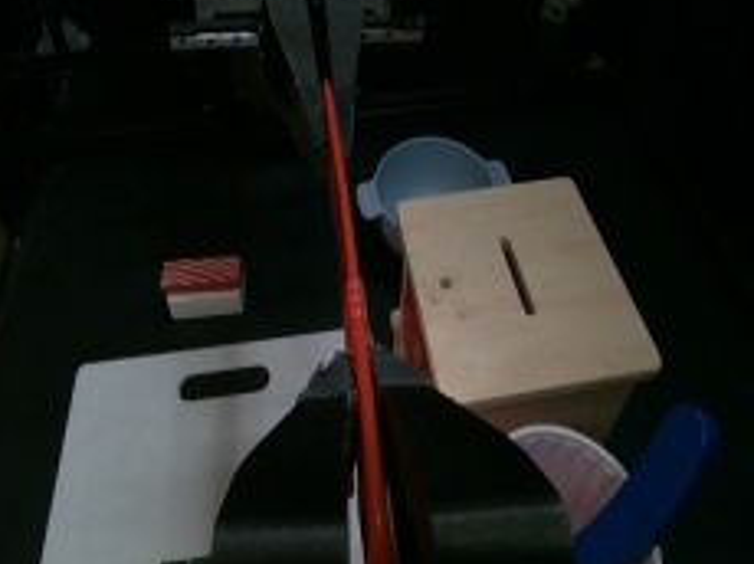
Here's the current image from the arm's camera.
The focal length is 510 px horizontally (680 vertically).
Input: Estimate how far from the lens the white board is. Answer in mm.
Output: 414 millimeters
Input: How far are the white board @ (129, 486) and the red-and-white striped toy @ (204, 283) from each other? Answer in mm.
Output: 155 millimeters
Input: wondering how long the red-and-white striped toy is
Answer in mm.
Output: 75 millimeters
Input: What distance is the red-and-white striped toy from the camera at? Answer in mm.
Output: 493 millimeters
